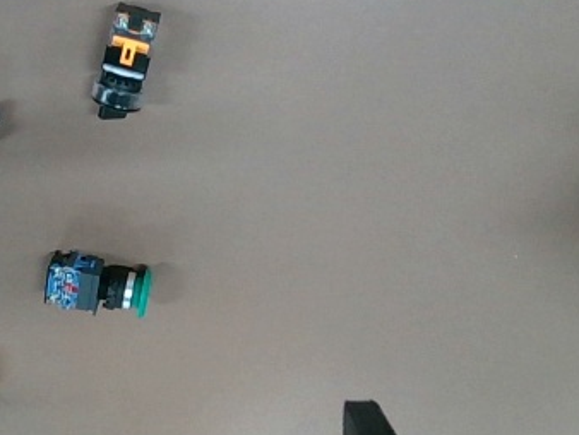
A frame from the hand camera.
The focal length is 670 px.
Q1. How far does pixel (x=245, y=12) lie from the point of view of this shot?
A1. 44.2 centimetres.

Q2. So how far away from us is pixel (x=523, y=52) in this picture?
A2. 48.4 centimetres.

Q3. Along the viewing direction, how far away is pixel (x=245, y=59)?
A3. 45.6 centimetres.

